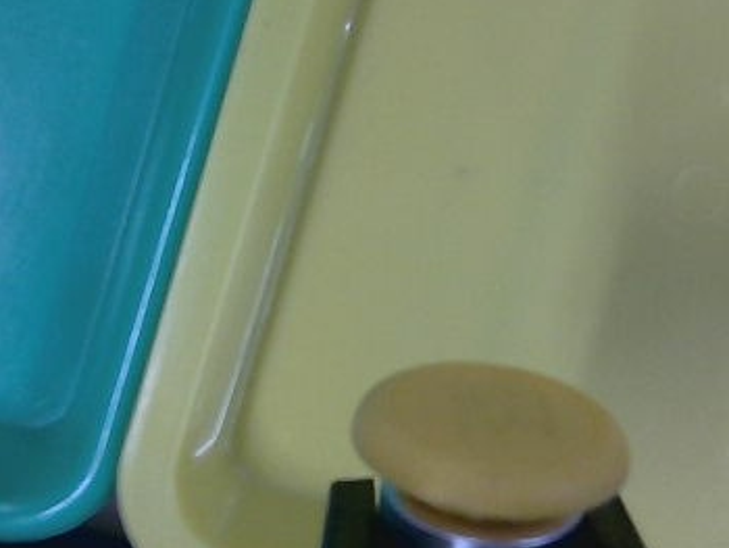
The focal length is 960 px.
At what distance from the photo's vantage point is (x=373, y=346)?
274 millimetres

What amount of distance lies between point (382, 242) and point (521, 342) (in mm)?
49

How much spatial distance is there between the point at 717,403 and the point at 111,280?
0.176 metres

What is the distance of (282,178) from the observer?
24.8cm

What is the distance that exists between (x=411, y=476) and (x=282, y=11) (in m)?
0.131

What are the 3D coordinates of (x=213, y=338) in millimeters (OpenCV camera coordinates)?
(-37, 16, 244)

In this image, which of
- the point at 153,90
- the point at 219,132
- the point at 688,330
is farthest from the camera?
the point at 688,330

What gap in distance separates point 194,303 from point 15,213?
6.0 cm

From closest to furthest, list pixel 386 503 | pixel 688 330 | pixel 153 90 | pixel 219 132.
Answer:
pixel 386 503, pixel 219 132, pixel 153 90, pixel 688 330

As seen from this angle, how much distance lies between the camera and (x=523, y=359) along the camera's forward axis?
276mm

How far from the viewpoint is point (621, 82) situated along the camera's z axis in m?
0.259

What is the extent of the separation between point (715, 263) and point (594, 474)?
0.511ft

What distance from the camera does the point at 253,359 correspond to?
27.2 centimetres

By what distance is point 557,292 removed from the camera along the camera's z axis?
27.2 centimetres

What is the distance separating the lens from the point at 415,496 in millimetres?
136

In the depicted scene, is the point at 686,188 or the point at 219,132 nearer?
the point at 219,132

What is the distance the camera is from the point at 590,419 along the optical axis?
0.146 meters

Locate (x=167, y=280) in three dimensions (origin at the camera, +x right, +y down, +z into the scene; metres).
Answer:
(-0.049, 0.001, 0.246)

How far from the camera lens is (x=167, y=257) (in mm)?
243

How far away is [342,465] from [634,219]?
0.108m

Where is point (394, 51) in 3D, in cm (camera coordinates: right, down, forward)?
(0.8, -6.0, 25.5)

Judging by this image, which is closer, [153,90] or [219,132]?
[219,132]
